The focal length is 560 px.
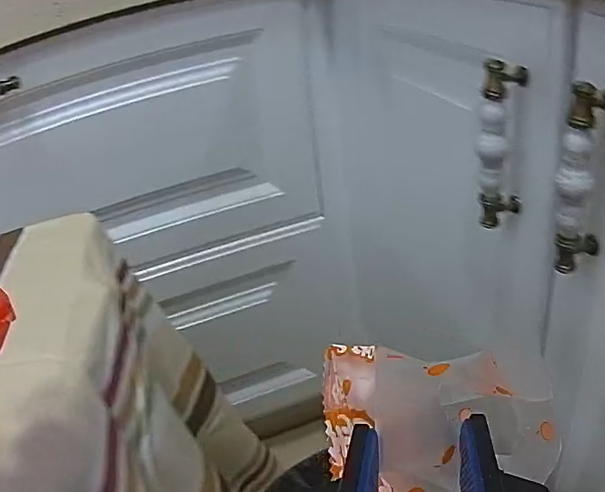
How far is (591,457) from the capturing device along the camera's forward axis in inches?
14.18

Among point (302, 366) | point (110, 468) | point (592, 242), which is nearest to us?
point (110, 468)

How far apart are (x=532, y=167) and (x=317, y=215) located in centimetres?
43.6

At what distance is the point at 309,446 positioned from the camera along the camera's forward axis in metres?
0.93

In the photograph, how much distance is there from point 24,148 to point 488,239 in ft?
1.69

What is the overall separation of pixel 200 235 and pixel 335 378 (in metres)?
0.58

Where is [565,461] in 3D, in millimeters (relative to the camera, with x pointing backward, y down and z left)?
(-399, 178, -214)

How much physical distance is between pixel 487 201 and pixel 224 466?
39.9 centimetres

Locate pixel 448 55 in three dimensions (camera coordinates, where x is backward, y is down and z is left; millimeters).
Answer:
(-417, -154, -110)

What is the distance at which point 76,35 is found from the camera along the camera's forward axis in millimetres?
552

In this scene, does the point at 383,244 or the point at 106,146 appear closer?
the point at 106,146

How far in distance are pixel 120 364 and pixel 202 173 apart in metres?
0.37

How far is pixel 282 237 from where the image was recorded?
2.481ft

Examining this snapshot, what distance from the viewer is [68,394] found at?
0.28 metres

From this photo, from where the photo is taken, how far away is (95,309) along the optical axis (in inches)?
14.00

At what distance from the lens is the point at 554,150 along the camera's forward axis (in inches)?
12.68

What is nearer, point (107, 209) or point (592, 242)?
point (592, 242)

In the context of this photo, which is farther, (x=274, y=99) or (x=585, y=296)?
(x=274, y=99)

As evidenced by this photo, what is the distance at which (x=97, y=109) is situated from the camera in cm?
60.2

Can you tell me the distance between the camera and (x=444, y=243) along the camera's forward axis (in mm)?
511

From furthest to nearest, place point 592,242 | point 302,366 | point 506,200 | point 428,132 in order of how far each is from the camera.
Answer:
point 302,366 > point 428,132 > point 506,200 > point 592,242

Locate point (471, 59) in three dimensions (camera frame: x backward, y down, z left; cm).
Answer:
(-38.5, -14.1, -12.0)

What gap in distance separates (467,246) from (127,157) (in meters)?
0.41
